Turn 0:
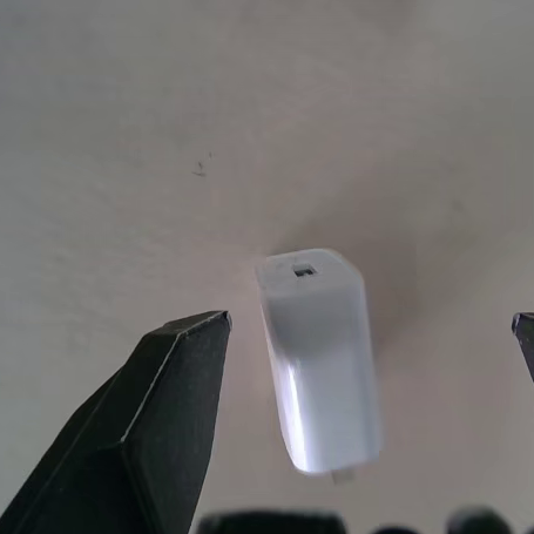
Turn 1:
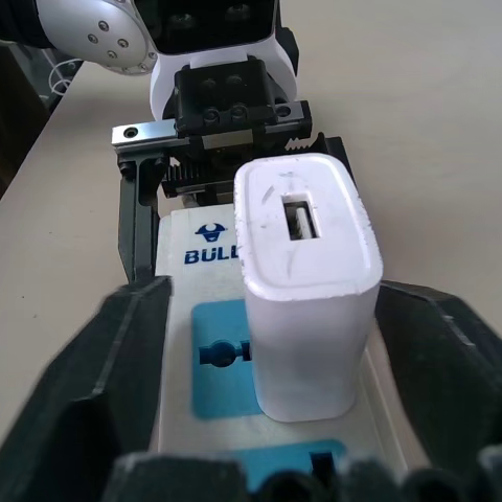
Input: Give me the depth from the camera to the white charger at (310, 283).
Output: 7.7 cm
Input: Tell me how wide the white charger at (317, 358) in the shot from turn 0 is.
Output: 2.4 cm
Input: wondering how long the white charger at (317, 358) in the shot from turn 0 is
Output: 5.7 cm
